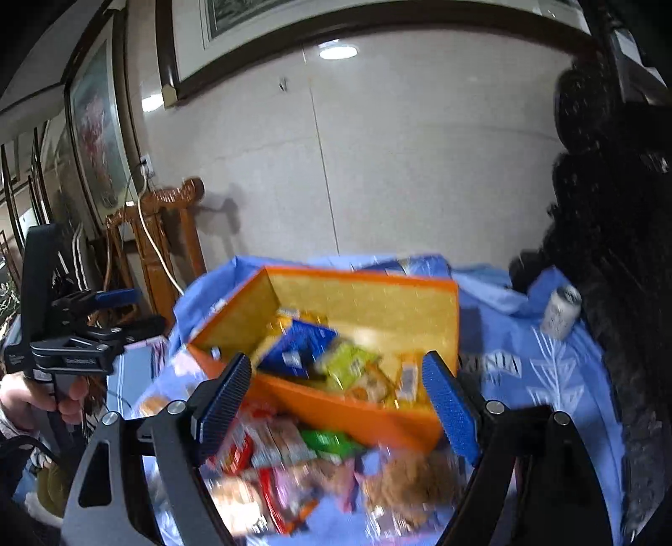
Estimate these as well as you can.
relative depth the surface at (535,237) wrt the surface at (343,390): 72 mm
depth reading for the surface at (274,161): 531 mm
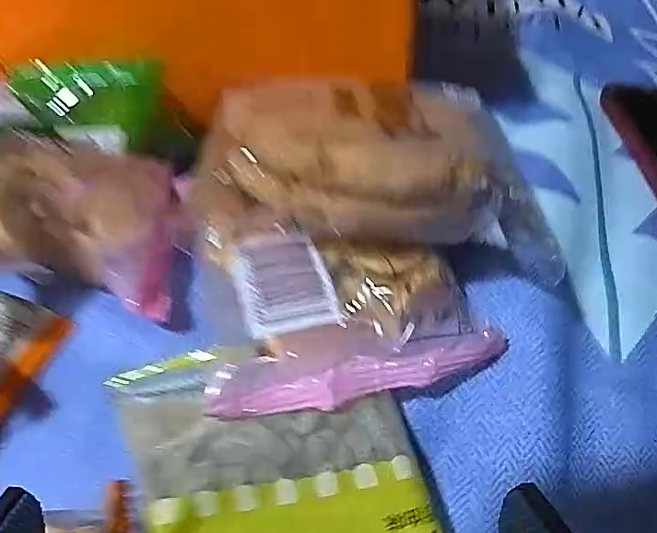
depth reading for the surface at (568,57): 274 mm
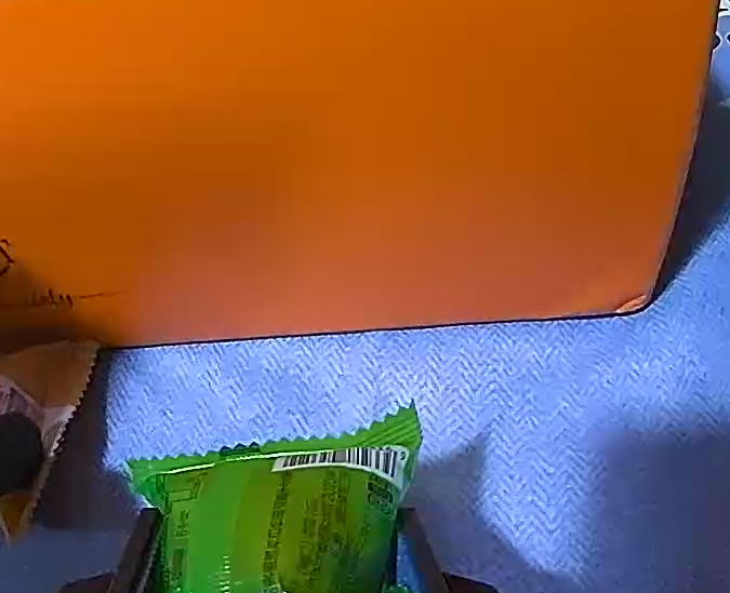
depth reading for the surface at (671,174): 135 mm
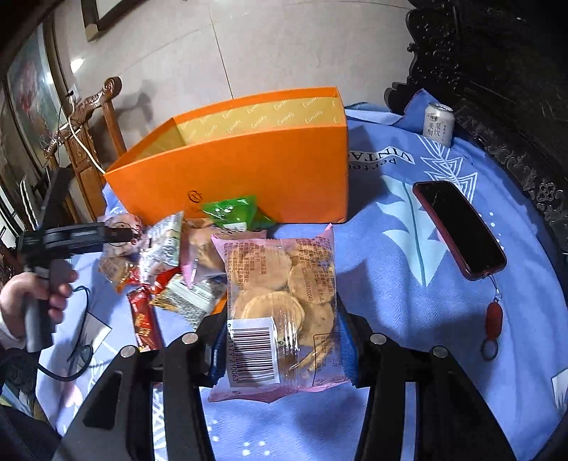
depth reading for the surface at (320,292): 113 mm
